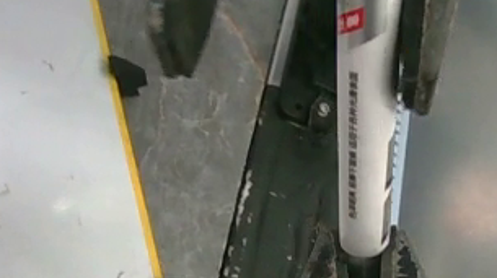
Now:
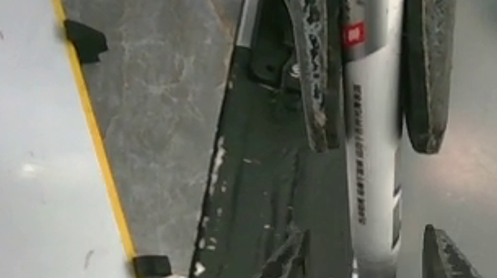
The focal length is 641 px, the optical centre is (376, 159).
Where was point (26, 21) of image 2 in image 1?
[74, 56]
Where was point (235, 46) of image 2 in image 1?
[266, 85]
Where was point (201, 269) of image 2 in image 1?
out of view
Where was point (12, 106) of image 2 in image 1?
[57, 132]
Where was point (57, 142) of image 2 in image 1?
[96, 168]
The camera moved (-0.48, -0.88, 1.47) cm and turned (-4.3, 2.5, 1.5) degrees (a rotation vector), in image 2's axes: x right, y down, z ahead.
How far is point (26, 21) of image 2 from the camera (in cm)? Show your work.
Match in image 1: (74, 56)
Lens distortion: small
Without the rotation = (74, 56) rotated by (4.3, -2.5, -1.5) degrees = (31, 12)
Parallax in y = 12 - 21 = -9 px, too small to triangulate
Depth: about 37.0 cm
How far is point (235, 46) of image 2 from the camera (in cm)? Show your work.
Match in image 1: (266, 85)
Lens distortion: small
Without the rotation = (266, 85) rotated by (4.3, -2.5, -1.5) degrees = (233, 38)
Parallax in y = 38 - 46 = -8 px, too small to triangulate
Depth: about 48.9 cm
